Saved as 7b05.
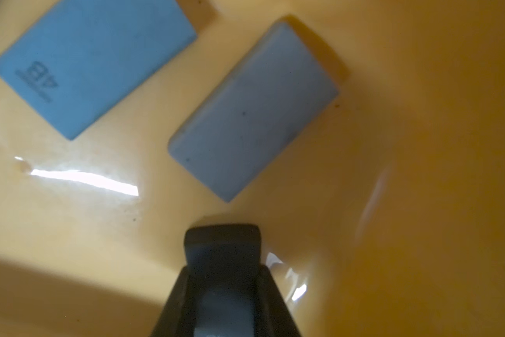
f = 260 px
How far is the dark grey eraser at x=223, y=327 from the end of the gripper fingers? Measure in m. Something like 0.013m.
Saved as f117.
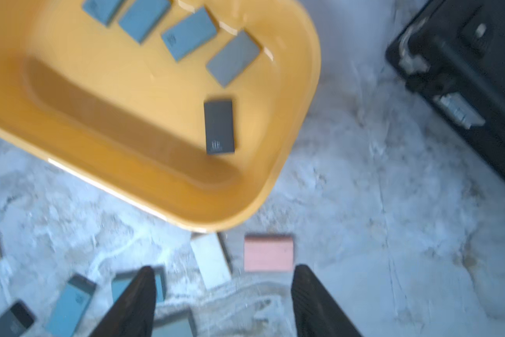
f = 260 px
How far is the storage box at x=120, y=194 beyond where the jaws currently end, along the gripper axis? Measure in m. Approximately 0.075m.
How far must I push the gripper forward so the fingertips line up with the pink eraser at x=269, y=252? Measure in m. 0.102m forward.
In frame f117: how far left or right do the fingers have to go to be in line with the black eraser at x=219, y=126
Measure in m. 0.007m to the left to line up with the black eraser at x=219, y=126.
